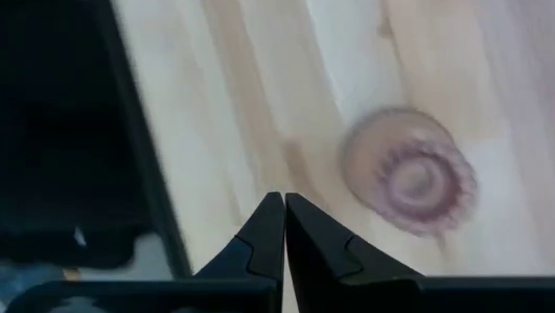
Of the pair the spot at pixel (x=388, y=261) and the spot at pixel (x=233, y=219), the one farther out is the spot at pixel (x=233, y=219).
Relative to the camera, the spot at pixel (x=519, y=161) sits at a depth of 20.4cm.
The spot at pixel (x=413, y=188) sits 20.9cm from the camera.
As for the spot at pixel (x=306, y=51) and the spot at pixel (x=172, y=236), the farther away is the spot at pixel (x=172, y=236).
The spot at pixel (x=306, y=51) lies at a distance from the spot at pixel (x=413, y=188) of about 11.0cm.
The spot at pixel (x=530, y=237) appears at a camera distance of 20.6cm.
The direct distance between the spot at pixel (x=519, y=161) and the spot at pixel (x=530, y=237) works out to 4.5cm.
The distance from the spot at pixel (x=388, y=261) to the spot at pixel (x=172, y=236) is 22.7cm.
